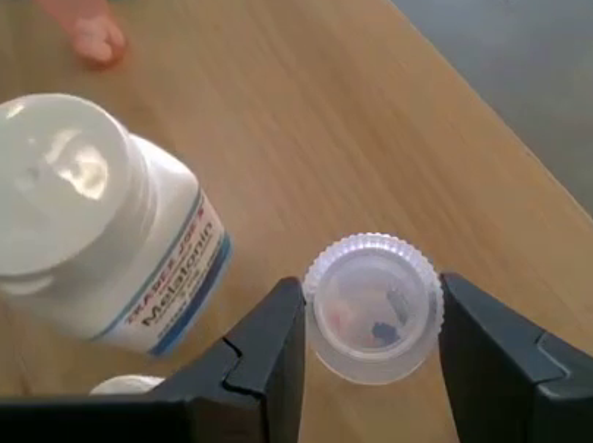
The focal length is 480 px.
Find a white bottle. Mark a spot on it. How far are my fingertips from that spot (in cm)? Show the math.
Where the fingertips would meet: pixel (372, 296), depth ≈ 10.9 cm
White bottle: pixel (71, 212), depth ≈ 8.8 cm
Ahead = object depth − fingertip depth = 8.8 − 10.9 = -2.1 cm
Right of the fingertips ≈ -5.8 cm
Down from the fingertips ≈ -1.9 cm
Total distance = √(ahead² + right² + down²) = √((-2.1)² + (-5.8)² + (-1.9)²) = 6.5 cm
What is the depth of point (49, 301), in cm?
9.3
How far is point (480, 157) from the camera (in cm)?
18.7
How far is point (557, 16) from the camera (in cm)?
153.7
